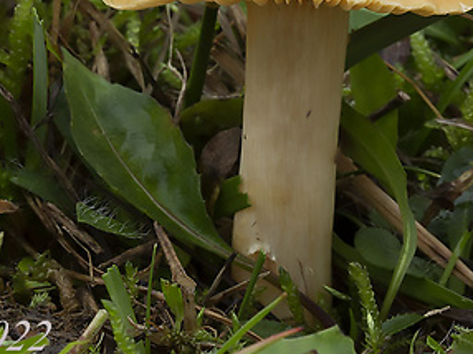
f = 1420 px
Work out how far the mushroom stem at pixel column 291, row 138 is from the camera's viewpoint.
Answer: About 20.5 cm
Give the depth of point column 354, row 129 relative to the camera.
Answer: About 21.4 cm
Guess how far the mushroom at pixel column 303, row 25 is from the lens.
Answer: About 20.1 cm
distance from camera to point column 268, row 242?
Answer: About 20.8 cm
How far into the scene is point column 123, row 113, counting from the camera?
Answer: About 21.1 cm
